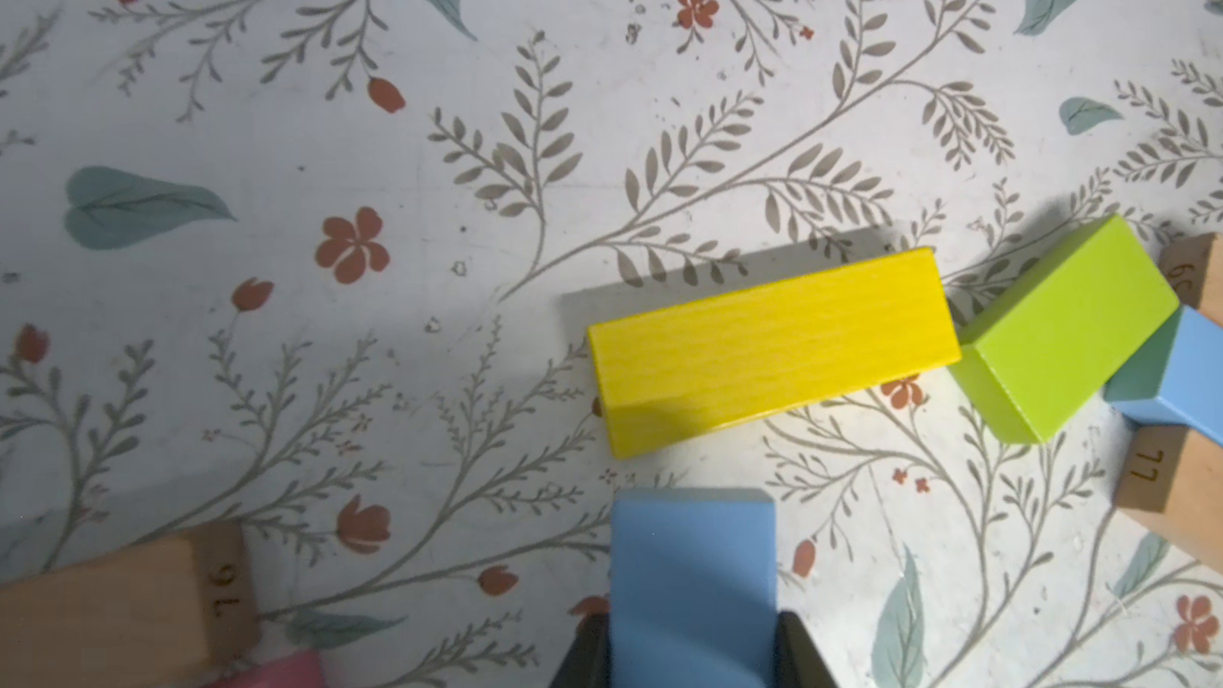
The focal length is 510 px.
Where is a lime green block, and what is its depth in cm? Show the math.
Position in the image: (1051, 338)
Endpoints: (979, 411), (1145, 252)
Apparent span = sqrt((1145 - 979)^2 + (411 - 252)^2) = 230 px
Real span ≈ 6.3 cm
Distance from the camera = focal length * real span / apparent span = 510 * 6.3 / 230 = 14.0 cm
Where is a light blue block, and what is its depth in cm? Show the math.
Position in the image: (692, 566)
Endpoints: (610, 647), (773, 648)
Apparent span = sqrt((773 - 610)^2 + (648 - 647)^2) = 163 px
Real span ≈ 2.7 cm
Distance from the camera = focal length * real span / apparent span = 510 * 2.7 / 163 = 8.4 cm
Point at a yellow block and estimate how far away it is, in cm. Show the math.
Position in the image: (712, 363)
Endpoints: (600, 393), (949, 311)
Apparent span = sqrt((949 - 600)^2 + (393 - 311)^2) = 359 px
Real span ≈ 8.8 cm
Distance from the camera = focal length * real span / apparent span = 510 * 8.8 / 359 = 12.5 cm
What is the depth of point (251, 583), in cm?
10.9
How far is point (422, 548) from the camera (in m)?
0.116
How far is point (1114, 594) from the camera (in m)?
0.142
